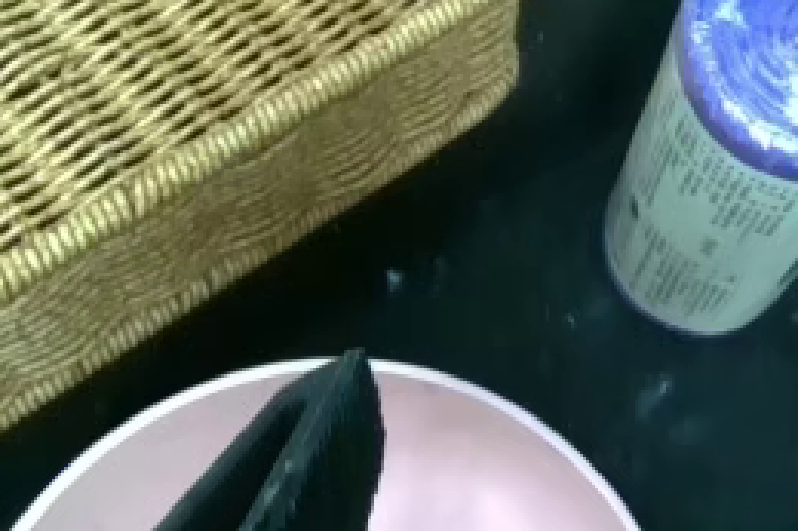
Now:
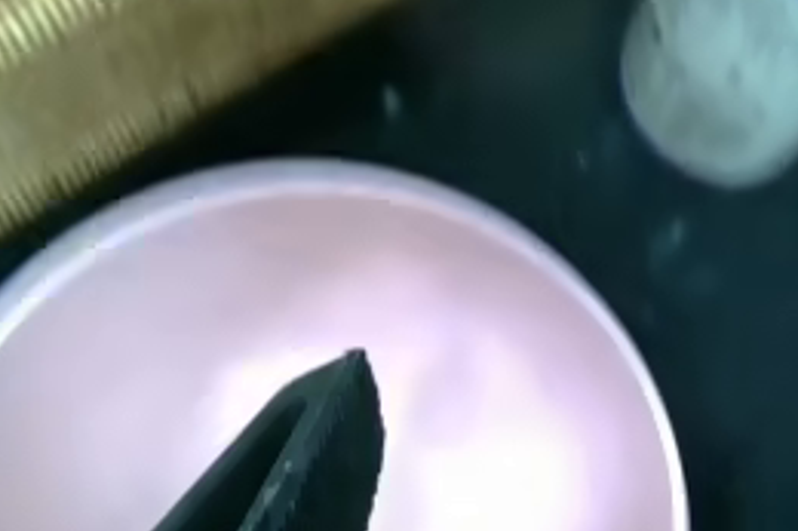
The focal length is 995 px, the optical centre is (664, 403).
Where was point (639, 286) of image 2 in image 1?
[630, 438]
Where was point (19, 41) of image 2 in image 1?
[55, 249]
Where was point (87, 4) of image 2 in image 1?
[115, 212]
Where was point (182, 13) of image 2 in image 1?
[201, 214]
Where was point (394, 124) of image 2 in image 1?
[396, 296]
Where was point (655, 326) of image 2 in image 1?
[646, 475]
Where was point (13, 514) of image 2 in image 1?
out of view
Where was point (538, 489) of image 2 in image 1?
out of view
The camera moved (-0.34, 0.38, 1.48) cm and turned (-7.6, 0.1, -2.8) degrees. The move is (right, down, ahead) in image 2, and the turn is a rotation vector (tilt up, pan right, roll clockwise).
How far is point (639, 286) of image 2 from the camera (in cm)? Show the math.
In image 1: (630, 438)
Lens distortion: small
Without the rotation = (630, 438) rotated by (7.6, -0.1, 2.8) degrees = (630, 304)
Parallax in y = 304 - 286 = 18 px
Pixels from centre = 304 - 403 = -99 px
Depth = (focal length * move down - pixels from centre * move ahead) / parallax = (995 * 0.38 - (-99) * 1.48) / 18 = (378.1 - (-146.52)) / 18 = 524.62 / 18 = 29.1 cm
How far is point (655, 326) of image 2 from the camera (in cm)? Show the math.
In image 1: (646, 475)
Lens distortion: small
Without the rotation = (646, 475) rotated by (7.6, -0.1, 2.8) degrees = (644, 342)
Parallax in y = 342 - 326 = 16 px
Pixels from centre = 342 - 403 = -61 px
Depth = (focal length * move down - pixels from centre * move ahead) / parallax = (995 * 0.38 - (-61) * 1.48) / 16 = (378.1 - (-90.28)) / 16 = 468.38 / 16 = 29.3 cm
